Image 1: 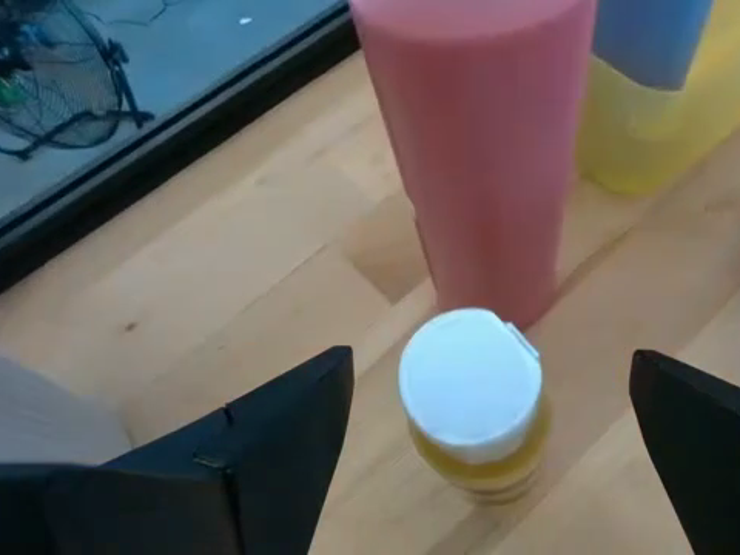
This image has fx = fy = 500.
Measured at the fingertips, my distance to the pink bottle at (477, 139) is 5.0 cm.
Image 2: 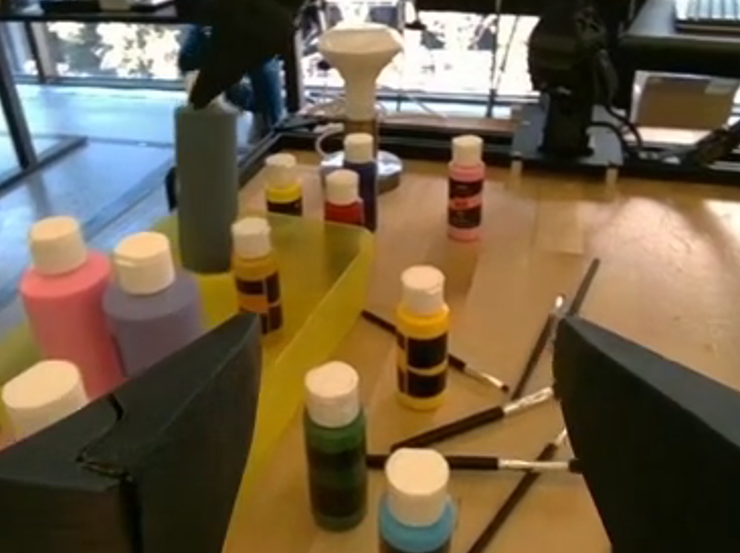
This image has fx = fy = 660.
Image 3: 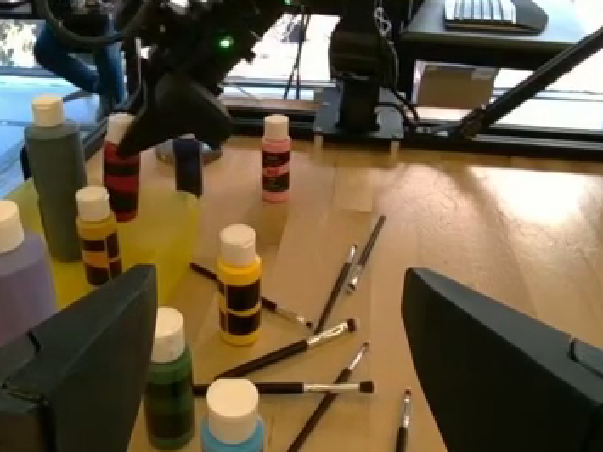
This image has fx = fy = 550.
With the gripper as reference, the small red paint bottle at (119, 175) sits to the left.
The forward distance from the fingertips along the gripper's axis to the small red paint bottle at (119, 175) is 38.8 cm.
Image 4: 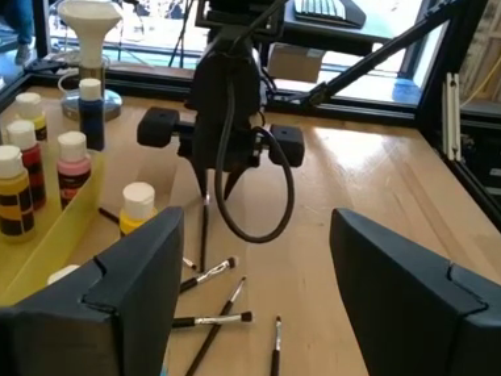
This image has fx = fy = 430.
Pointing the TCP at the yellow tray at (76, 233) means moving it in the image down.
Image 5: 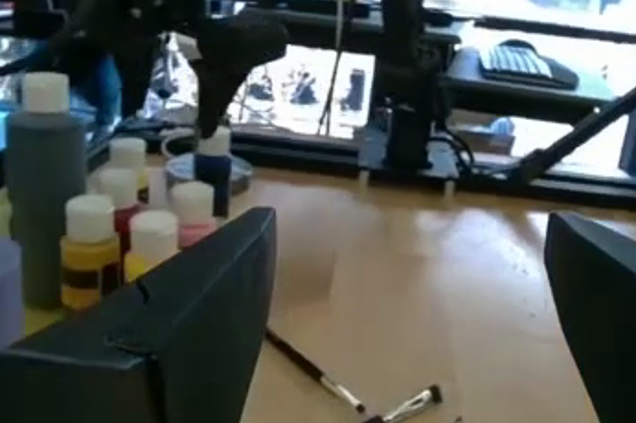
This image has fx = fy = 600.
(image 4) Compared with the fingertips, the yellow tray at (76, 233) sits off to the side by 15.3 cm left.
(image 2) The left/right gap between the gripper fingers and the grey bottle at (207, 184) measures 12.0 cm left.
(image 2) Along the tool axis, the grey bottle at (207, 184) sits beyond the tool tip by 39.6 cm.
